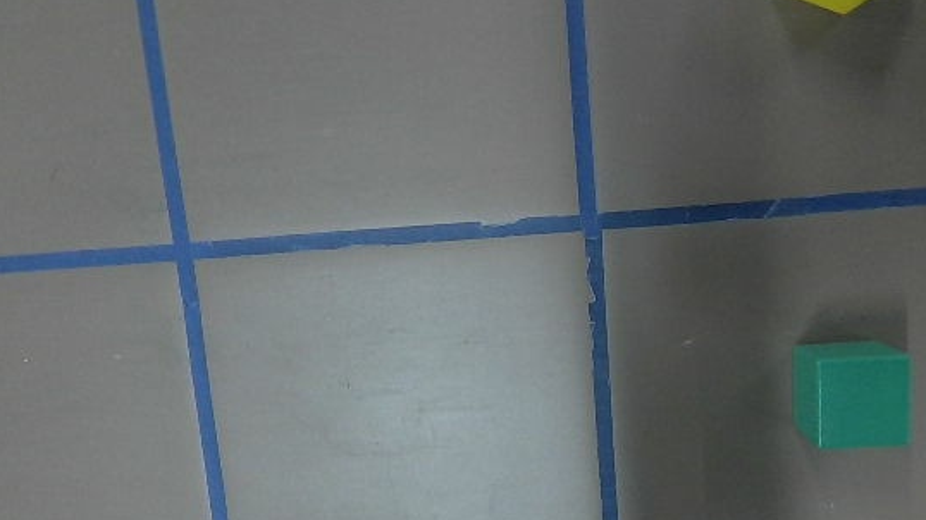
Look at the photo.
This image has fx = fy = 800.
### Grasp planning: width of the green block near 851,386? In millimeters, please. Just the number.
62

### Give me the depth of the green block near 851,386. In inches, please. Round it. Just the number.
17

